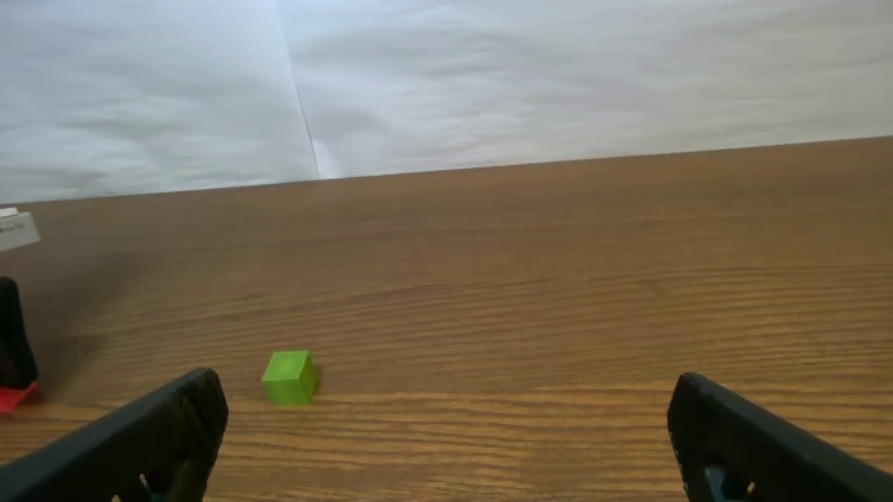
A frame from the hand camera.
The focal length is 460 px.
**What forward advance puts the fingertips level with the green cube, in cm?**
13 cm.

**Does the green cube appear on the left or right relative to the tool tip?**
Left.

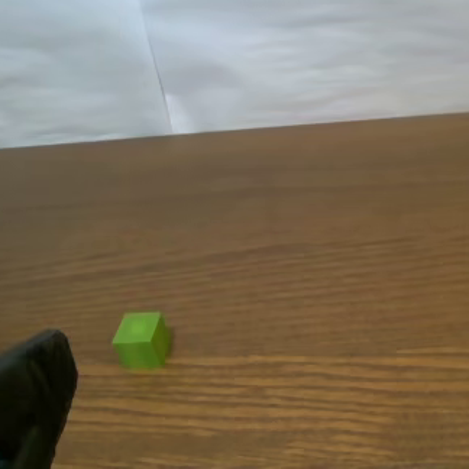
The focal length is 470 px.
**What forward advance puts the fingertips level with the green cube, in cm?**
13 cm.

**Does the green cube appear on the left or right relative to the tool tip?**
Left.

